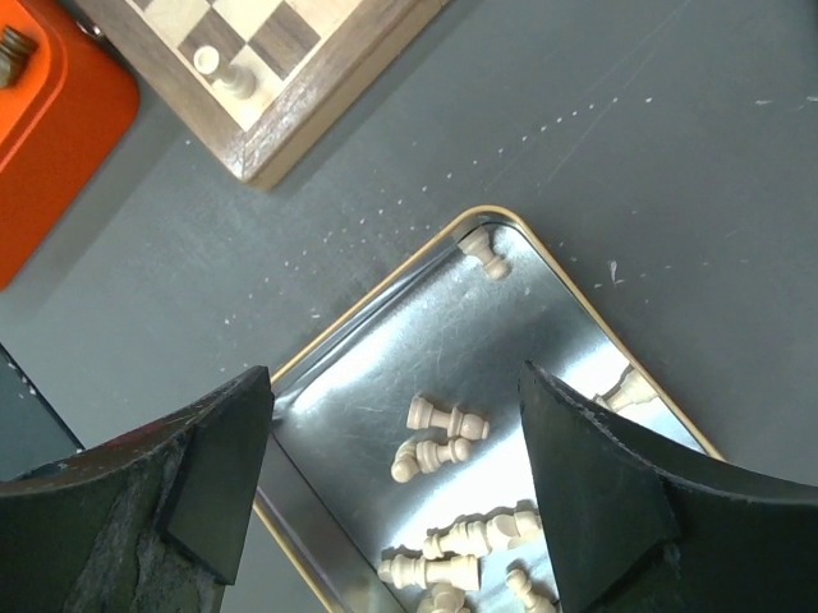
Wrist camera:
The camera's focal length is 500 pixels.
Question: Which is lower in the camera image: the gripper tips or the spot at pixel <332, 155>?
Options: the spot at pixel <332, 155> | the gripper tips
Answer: the gripper tips

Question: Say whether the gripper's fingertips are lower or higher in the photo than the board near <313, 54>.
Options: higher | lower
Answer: lower

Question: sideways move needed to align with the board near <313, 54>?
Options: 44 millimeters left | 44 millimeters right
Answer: 44 millimeters left

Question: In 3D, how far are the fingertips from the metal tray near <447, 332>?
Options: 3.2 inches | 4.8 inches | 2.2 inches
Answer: 4.8 inches

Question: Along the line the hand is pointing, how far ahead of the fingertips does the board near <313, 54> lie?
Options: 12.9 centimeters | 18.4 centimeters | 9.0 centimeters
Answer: 18.4 centimeters

